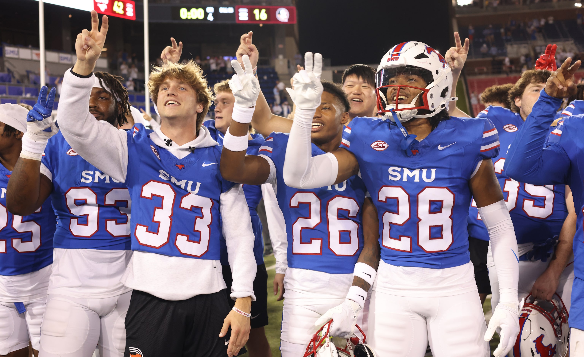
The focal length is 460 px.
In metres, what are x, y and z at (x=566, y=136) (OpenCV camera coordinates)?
(1.37, -0.21, 2.30)

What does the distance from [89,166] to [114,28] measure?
69.1 feet

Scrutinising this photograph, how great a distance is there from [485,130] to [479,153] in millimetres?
120

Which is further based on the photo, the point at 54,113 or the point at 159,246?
the point at 54,113

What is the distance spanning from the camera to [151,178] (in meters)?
2.39

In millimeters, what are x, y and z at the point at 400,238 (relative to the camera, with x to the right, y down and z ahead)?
(526, 294, 2252)

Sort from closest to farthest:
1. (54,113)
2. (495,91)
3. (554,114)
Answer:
1. (554,114)
2. (495,91)
3. (54,113)

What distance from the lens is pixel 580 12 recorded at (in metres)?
23.3

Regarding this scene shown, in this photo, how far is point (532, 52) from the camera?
22.0 m

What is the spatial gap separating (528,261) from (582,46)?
22.9 metres

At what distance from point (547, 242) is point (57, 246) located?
9.87 ft

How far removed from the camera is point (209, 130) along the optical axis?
9.93 feet

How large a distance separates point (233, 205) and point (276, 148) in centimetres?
43

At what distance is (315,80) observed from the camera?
6.71 ft

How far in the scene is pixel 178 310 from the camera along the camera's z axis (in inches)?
89.0

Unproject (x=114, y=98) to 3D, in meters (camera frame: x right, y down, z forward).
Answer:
(-1.12, -0.51, 2.91)

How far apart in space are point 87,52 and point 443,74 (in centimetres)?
175

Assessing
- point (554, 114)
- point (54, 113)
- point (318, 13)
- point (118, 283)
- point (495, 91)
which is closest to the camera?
point (554, 114)

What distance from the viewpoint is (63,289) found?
246 centimetres

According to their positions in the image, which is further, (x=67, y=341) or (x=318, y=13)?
(x=318, y=13)

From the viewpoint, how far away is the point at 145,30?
781 centimetres

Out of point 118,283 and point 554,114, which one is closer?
point 554,114

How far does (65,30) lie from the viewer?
771 inches
